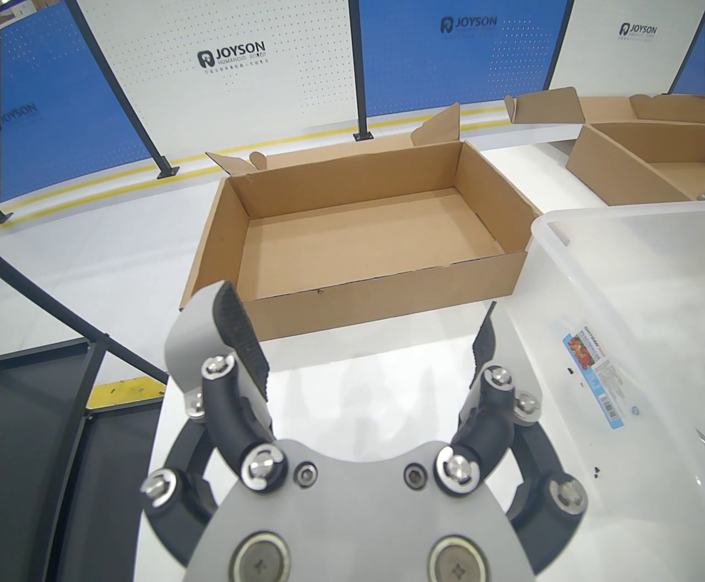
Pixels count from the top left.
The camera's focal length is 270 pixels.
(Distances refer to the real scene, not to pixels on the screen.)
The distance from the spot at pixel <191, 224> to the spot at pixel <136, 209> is 434 millimeters.
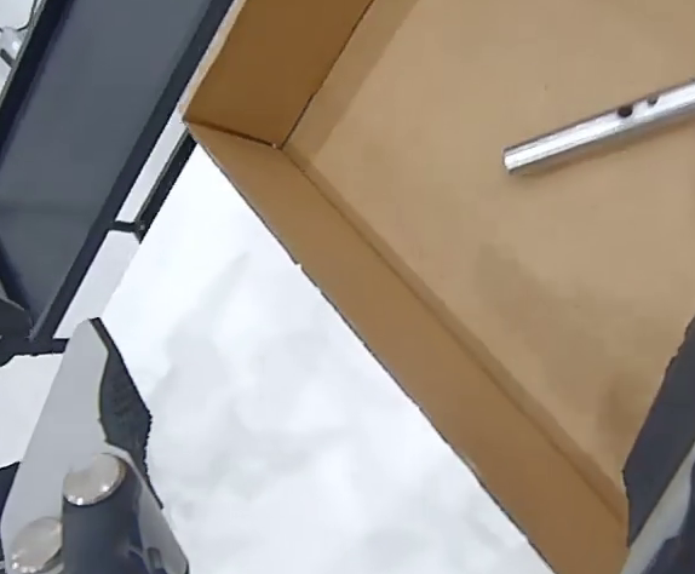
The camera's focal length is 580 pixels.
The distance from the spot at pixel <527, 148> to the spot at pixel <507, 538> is 169 millimeters.
